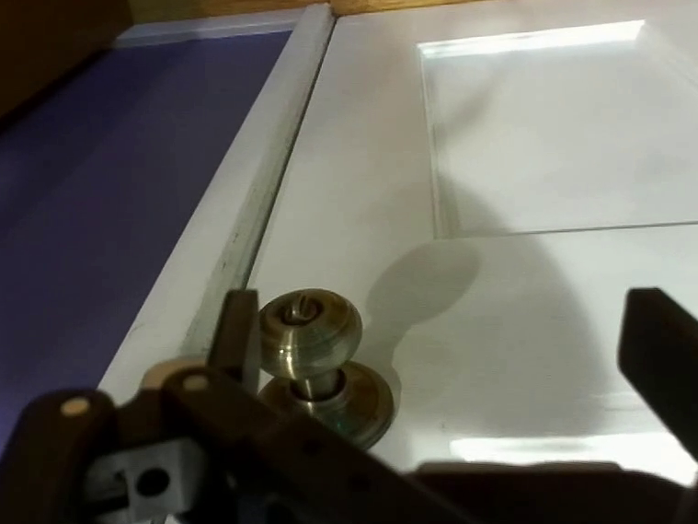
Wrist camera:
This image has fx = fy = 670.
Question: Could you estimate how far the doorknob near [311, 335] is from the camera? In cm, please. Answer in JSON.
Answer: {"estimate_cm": 29.3}

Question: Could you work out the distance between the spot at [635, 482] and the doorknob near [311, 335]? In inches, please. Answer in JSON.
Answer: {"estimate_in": 8.0}

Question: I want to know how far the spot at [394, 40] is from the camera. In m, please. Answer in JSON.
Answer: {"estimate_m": 0.941}

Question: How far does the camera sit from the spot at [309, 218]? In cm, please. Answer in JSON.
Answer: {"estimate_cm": 50.9}

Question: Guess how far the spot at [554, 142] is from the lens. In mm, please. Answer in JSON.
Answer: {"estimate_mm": 598}

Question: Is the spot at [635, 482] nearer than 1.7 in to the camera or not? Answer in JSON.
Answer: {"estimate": false}

